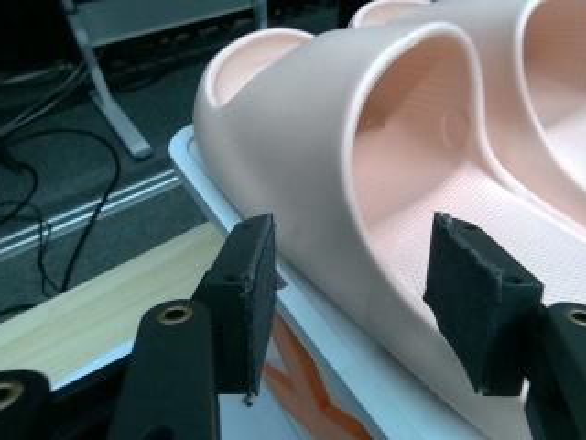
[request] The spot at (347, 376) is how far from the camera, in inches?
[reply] About 5.5 inches.
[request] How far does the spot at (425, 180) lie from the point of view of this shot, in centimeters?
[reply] Approximately 17.1 centimeters.
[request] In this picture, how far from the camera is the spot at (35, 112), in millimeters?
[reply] Looks like 1603 millimeters.
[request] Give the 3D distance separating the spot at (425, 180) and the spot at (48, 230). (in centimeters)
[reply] Approximately 134.2 centimeters.
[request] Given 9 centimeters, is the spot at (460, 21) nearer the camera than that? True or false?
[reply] False
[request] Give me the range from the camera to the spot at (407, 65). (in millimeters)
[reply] Its depth is about 178 millimeters.
